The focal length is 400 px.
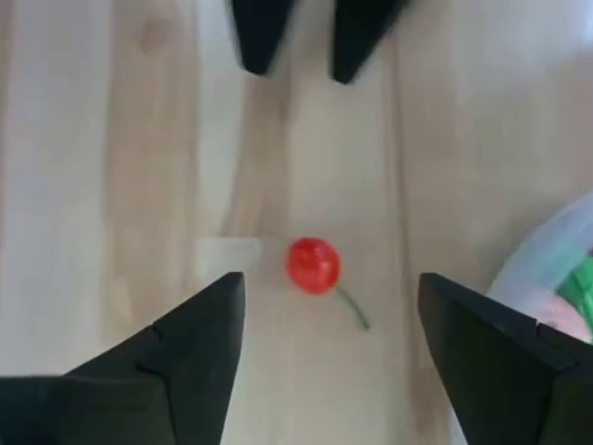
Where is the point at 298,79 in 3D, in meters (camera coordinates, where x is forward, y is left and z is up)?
(0.193, -0.001, 0.069)

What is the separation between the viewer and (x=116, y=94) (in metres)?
0.184

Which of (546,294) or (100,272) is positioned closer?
(546,294)

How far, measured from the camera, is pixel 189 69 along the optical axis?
0.620 feet

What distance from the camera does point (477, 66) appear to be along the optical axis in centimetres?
20.2

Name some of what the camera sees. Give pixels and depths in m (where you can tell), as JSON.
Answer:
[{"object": "clear tupperware", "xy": [554, 267]}, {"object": "small red cherry", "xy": [313, 265], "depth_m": 0.162}]

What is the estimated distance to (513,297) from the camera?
13.9cm

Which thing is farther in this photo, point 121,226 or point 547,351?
point 121,226

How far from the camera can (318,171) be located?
7.42 inches

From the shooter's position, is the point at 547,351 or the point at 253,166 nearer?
the point at 547,351

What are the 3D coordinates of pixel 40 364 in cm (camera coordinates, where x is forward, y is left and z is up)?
(16.7, 10.7, -5.9)

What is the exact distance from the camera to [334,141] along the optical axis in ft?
0.626

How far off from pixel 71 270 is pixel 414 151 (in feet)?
0.542

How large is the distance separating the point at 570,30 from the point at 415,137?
109mm

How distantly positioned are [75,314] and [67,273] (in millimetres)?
18

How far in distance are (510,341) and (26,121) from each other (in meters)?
0.204

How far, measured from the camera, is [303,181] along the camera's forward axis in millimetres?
187

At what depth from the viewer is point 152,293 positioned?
175mm
